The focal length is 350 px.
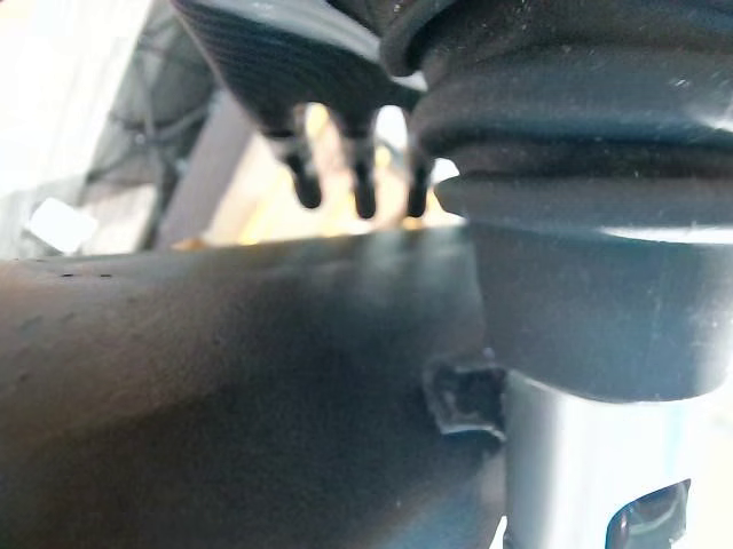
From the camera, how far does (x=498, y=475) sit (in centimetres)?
13.6

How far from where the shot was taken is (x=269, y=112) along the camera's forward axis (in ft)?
0.388

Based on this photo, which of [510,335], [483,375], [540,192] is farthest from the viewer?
[483,375]

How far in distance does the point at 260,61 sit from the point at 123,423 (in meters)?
0.140

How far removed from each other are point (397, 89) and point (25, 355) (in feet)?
0.440

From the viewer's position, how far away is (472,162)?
0.243 ft

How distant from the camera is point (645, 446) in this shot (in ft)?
0.252

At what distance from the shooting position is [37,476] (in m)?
0.076

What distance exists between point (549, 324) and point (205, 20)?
0.112 m

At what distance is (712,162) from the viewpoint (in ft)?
0.167

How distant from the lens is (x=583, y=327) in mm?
70

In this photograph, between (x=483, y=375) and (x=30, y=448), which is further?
(x=483, y=375)

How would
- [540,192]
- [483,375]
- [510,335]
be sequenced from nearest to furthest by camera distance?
[540,192] → [510,335] → [483,375]

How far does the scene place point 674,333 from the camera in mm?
63

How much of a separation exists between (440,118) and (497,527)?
0.149 m

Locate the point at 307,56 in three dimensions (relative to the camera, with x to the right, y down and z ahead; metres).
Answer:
(-0.020, -0.065, 0.098)

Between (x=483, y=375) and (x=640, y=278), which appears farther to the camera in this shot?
(x=483, y=375)

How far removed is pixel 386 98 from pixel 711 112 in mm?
91

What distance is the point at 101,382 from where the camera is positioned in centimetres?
14.2

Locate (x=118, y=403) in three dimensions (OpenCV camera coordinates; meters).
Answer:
(-0.105, 0.047, 0.140)

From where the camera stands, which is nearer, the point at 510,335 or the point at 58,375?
the point at 510,335

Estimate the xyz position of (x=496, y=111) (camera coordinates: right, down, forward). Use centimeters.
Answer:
(2.1, -3.1, 6.1)
